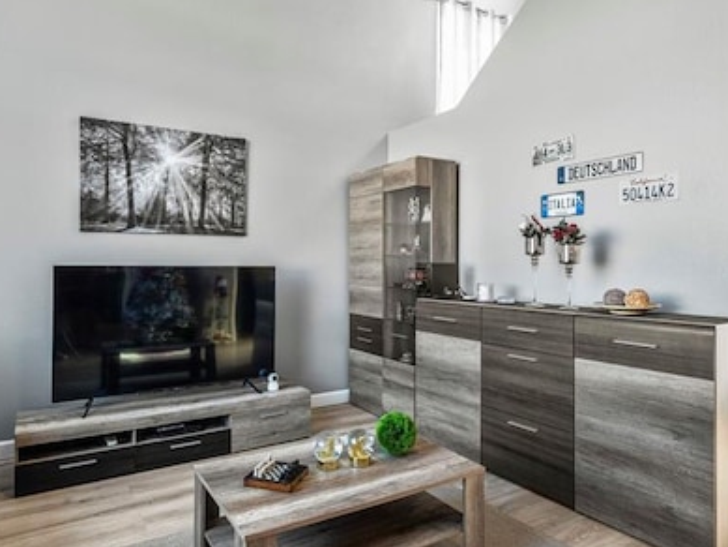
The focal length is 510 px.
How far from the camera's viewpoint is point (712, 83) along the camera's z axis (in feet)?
8.35

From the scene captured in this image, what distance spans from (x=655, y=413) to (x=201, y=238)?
2977mm

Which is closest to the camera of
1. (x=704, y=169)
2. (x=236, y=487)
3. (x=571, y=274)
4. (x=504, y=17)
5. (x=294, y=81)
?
(x=236, y=487)

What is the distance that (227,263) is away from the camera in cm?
384

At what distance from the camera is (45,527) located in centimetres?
238

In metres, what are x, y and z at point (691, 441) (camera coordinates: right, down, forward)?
(1.34, 0.69, 2.23)

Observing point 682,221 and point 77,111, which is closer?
point 682,221

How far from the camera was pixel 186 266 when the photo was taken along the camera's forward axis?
338 centimetres

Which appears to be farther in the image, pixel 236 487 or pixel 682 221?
pixel 682 221

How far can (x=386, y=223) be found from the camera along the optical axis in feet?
13.6

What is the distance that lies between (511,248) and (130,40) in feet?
9.90

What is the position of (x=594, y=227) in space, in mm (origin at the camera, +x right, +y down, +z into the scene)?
(1330, -272, 3080)

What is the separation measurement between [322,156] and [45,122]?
2.06m

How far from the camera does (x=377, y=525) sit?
1986mm

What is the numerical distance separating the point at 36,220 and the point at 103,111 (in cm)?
85

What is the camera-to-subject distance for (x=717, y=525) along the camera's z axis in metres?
2.18

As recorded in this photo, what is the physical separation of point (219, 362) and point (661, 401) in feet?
8.47

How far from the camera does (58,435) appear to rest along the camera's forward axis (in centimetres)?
278

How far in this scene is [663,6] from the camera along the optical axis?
2.72 metres

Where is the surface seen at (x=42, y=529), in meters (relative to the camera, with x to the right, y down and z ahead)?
(-1.52, 1.20, 2.36)

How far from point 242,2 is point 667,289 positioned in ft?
11.5

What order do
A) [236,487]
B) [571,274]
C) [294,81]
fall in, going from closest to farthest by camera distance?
[236,487]
[571,274]
[294,81]

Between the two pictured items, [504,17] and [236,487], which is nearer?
[236,487]
